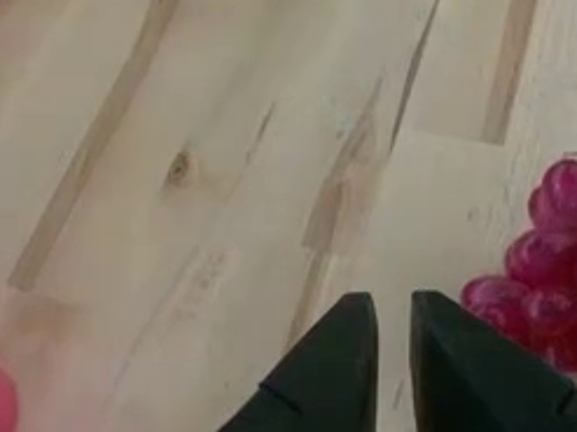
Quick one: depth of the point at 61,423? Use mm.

276

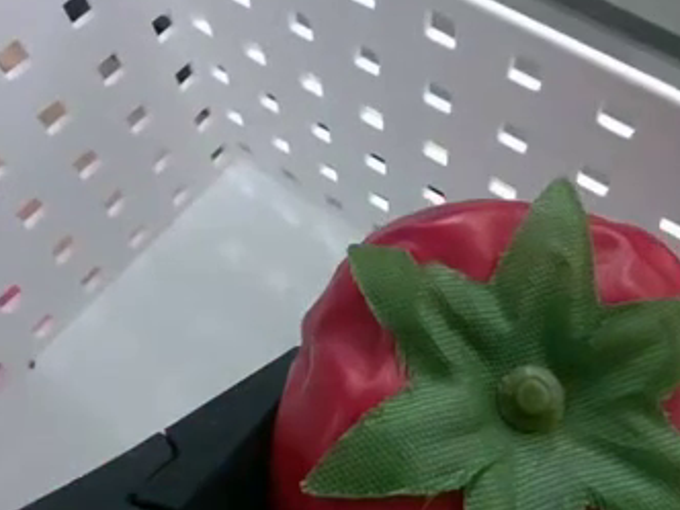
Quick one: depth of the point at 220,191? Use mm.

250

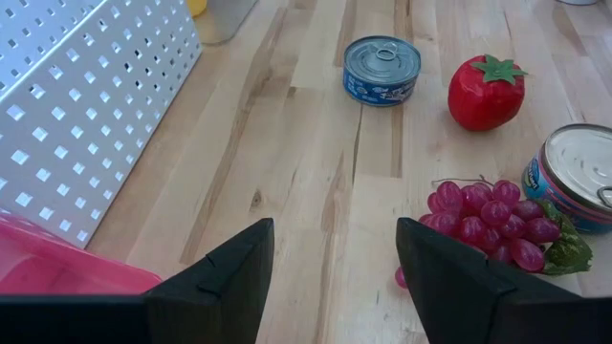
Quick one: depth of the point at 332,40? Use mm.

414

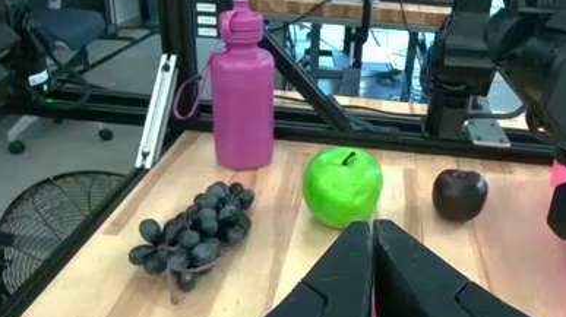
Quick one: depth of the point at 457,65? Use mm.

553

